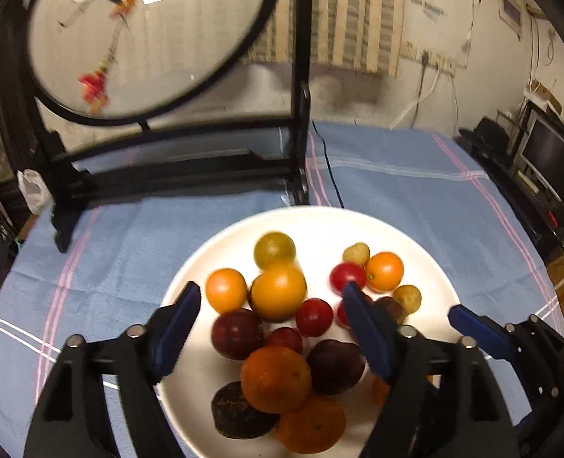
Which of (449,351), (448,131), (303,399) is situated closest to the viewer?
(449,351)

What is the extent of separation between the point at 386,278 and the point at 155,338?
0.581 ft

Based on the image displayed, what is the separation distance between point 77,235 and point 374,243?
0.382 meters

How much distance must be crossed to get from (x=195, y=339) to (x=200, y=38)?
266 mm

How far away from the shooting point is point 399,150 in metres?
0.396

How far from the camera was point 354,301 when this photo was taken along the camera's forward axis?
0.332 feet

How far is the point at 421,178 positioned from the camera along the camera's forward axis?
0.339 meters

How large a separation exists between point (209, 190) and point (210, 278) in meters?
0.158

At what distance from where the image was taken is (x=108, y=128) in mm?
185

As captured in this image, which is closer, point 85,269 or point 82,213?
point 85,269

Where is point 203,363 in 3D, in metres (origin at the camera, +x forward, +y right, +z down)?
(0.150, -0.060, 0.105)

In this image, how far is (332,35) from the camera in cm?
55.6

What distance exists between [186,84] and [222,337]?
0.225m

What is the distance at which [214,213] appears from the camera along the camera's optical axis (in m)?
0.271

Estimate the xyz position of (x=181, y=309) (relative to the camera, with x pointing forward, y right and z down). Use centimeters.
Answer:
(8.7, -4.2, 3.4)

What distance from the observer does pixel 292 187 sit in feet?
0.867

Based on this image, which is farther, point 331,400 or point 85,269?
point 85,269

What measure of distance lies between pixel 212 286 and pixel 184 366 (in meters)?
0.068

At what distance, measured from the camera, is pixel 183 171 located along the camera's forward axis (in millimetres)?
251

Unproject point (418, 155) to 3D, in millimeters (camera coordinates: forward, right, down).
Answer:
(390, 276, -145)

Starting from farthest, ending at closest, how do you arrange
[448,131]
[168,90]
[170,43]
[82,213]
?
[448,131] → [82,213] → [168,90] → [170,43]

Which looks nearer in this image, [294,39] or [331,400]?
[331,400]

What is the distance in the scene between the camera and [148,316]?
0.586 feet
